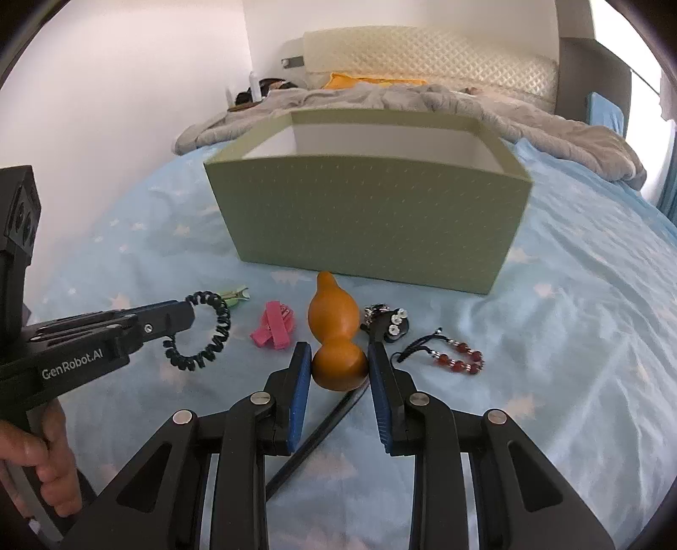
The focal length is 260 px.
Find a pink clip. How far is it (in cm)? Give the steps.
Pixel: (274, 325)
Edge pixels: (267, 347), (287, 305)
Apparent span = sqrt((287 - 267)^2 + (347 - 305)^2) = 47 px
Actual span ≈ 3.3 cm
Distance = focal length * actual span / apparent span = 260 * 3.3 / 47 = 18.3 cm
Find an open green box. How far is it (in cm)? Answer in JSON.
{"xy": [368, 229], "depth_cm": 17.7}
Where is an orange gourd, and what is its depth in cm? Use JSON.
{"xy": [334, 334], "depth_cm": 12.6}
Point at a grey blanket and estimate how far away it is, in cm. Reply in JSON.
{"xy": [465, 106], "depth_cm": 48.0}
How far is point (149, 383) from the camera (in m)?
0.151
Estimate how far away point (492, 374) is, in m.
0.144
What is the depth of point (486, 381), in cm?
14.2
